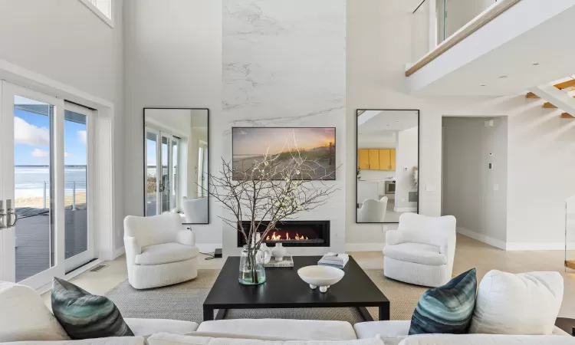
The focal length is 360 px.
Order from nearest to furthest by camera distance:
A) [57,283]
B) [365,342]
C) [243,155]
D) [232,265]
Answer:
[365,342] < [57,283] < [232,265] < [243,155]

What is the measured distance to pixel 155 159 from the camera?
569cm

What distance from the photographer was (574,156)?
5656 millimetres

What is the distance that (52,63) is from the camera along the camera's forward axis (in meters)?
3.72

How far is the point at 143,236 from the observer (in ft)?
13.5

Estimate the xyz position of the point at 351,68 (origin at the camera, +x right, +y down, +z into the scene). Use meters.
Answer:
(1.00, -1.63, 5.72)

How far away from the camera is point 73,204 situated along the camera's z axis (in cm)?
460

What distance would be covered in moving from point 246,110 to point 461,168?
14.4 feet

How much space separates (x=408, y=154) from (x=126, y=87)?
4.48 metres

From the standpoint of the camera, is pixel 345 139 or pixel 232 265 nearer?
pixel 232 265

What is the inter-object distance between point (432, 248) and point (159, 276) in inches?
117

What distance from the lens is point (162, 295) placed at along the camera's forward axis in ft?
11.9

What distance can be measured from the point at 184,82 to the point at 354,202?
3250 mm

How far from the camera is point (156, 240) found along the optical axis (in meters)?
4.23

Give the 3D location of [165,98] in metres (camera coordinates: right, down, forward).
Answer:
(-1.90, -1.15, 5.66)

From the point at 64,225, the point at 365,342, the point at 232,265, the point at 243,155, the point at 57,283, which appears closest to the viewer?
the point at 365,342

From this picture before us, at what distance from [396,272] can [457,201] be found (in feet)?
12.3

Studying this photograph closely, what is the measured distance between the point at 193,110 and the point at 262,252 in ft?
11.0

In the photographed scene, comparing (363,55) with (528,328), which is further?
(363,55)

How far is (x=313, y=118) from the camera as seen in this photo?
5.21 meters

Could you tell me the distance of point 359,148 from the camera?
5660 mm

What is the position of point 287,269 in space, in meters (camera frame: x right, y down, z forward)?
(0.00, 0.87, 3.29)

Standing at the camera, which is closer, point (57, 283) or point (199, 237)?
point (57, 283)
